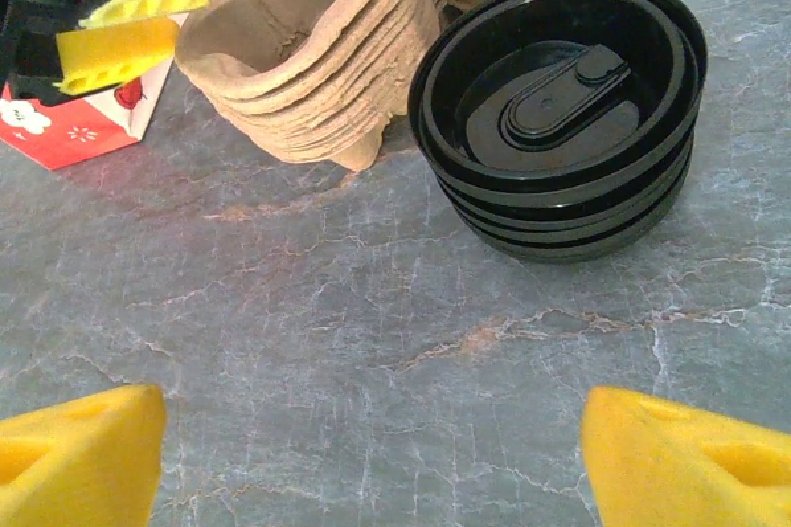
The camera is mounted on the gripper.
From the fingertips, the distance to the lids at (560, 115) comes to 122 mm.
The side of the gripper that the carriers at (315, 49) is on is the left.
To point straight at the carriers at (315, 49), the robot's hand shifts in its camera picture up.
The forward distance from the fingertips along the gripper's axis to the carriers at (315, 49) is 128 mm.
